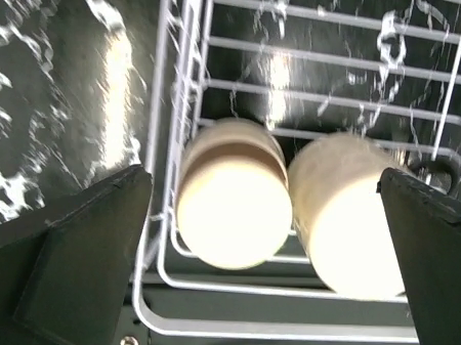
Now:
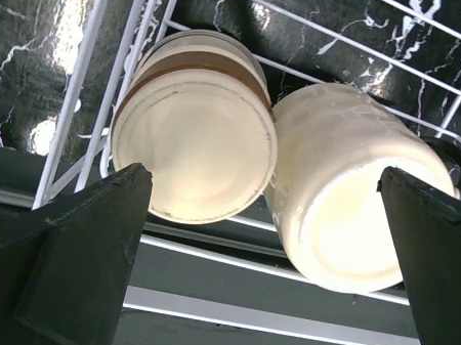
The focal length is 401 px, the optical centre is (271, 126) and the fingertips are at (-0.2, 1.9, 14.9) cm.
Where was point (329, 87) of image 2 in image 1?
[330, 140]
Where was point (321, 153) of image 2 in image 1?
[329, 193]
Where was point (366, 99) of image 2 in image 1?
[362, 143]
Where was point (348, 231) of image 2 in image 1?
[359, 249]
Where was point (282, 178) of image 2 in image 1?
[303, 218]
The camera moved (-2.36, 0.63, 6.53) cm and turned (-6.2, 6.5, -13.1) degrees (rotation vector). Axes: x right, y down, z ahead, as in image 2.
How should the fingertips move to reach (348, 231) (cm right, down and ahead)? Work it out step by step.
Match in image 1: (359, 249)
Lens distortion: small
Without the rotation = (359, 249) rotated by (6.2, -6.5, 13.1) degrees = (287, 213)
Shift in x = 287 - 348 = -61 px
Pixels from centre = 287 - 271 = 16 px
Depth = (focal length * move right - pixels from centre * move ahead) / shift = (401 * (-2.36) - 16 * 6.53) / (-61) = (-946.36 - 104.48) / (-61) = -1050.84 / (-61) = 17.2 cm
Right of the camera = (x - centre x) * depth / focal length = (348 - 271) * 17.2 / 401 = 3.3 cm
Down from the camera = (y - centre y) * depth / focal length = (231 - 126) * 17.2 / 401 = 4.5 cm
From the fingertips = (right, down, depth) - fingertips = (3.3, 4.5, 17.2) - (-0.2, 1.9, 14.9) = (3.5, 2.6, 2.3) cm
Between the fingers? no
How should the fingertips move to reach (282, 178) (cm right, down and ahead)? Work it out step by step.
Match in image 1: (303, 218)
Lens distortion: small
Without the rotation = (303, 218) rotated by (6.2, -6.5, 13.1) degrees = (241, 173)
Shift in x = 241 - 282 = -41 px
Pixels from centre = 241 - 271 = -30 px
Depth = (focal length * move right - pixels from centre * move ahead) / shift = (401 * (-2.36) - (-30) * 6.53) / (-41) = (-946.36 - (-195.9)) / (-41) = -750.46 / (-41) = 18.3 cm
Right of the camera = (x - centre x) * depth / focal length = (282 - 271) * 18.3 / 401 = 0.5 cm
Down from the camera = (y - centre y) * depth / focal length = (178 - 126) * 18.3 / 401 = 2.4 cm
From the fingertips = (right, down, depth) - fingertips = (0.5, 2.4, 18.3) - (-0.2, 1.9, 14.9) = (0.7, 0.5, 3.4) cm
Between the fingers? no
